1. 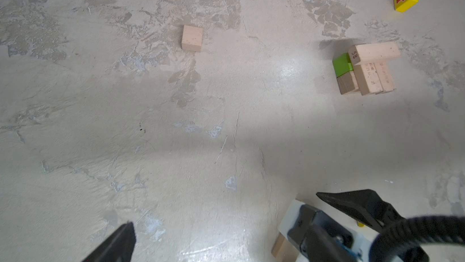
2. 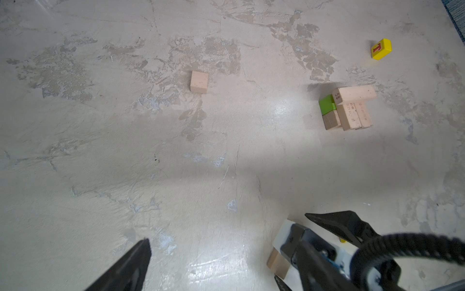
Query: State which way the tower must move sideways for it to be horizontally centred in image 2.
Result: left
